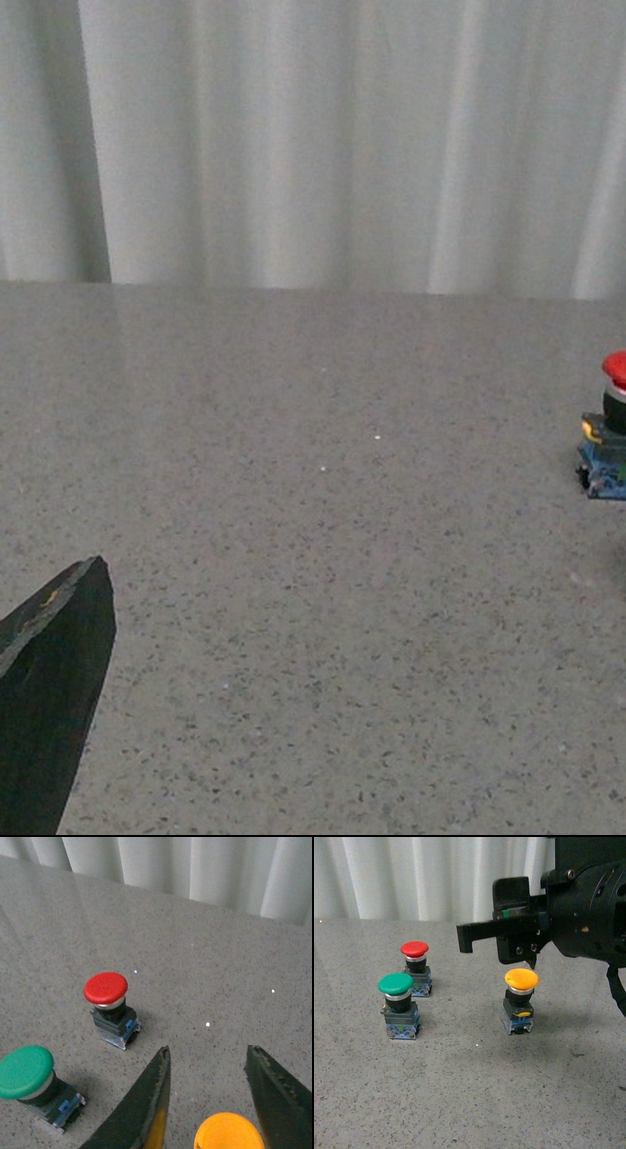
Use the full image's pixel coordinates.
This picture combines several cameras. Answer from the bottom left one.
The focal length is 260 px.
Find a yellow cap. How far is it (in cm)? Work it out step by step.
Pixel: (229, 1132)
Opposite edges: (197, 1130), (257, 1130)
Size in pixels = 257 - 197 = 60 px
Physical size ≈ 3.3 cm
Depth = focal length * physical size / size in pixels = 260 * 3.3 / 60 = 14.3 cm
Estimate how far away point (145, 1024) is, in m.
0.292
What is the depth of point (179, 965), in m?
0.362
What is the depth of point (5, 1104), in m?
0.230
